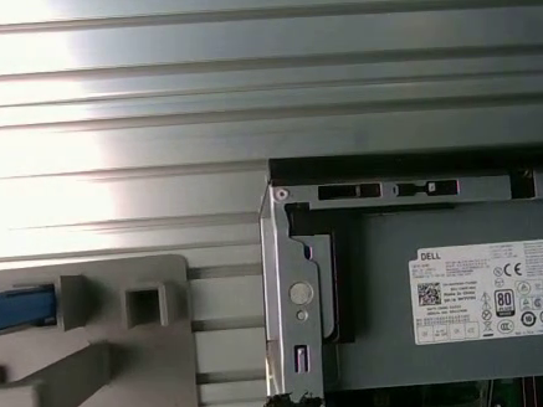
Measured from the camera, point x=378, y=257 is 217 mm away.
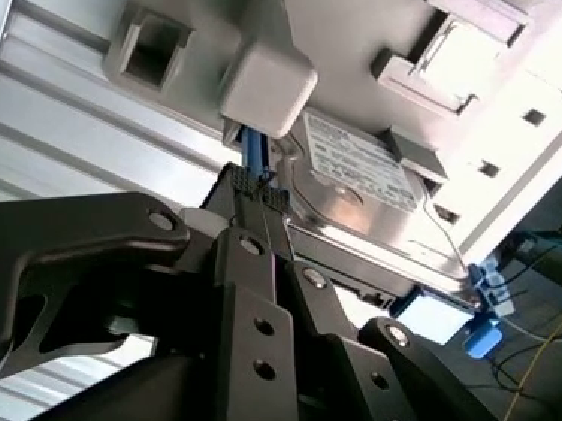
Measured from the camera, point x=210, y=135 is 373 mm away.
